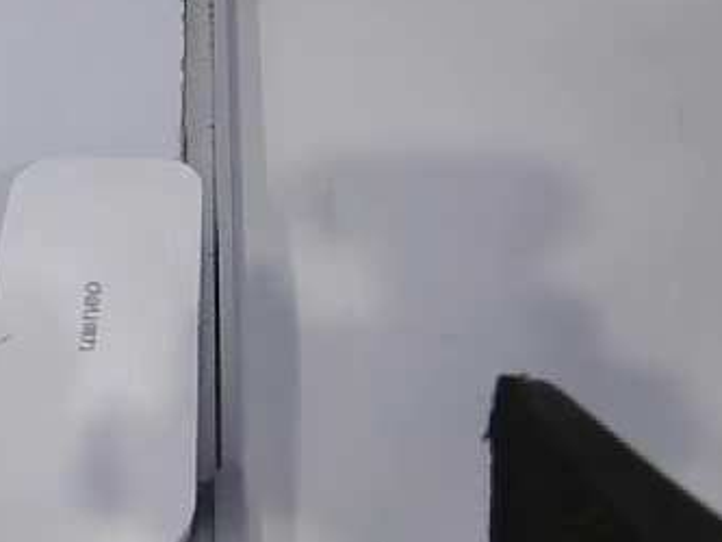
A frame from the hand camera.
Query: remaining fingertip advance to the white eraser located at (92, 363), in meters? A rough figure will do.
Result: ~0.15 metres
Query: What left-right shift would put the TCP in line with the white eraser located at (92, 363), in meters? A rough figure will do.
Result: 0.03 metres left
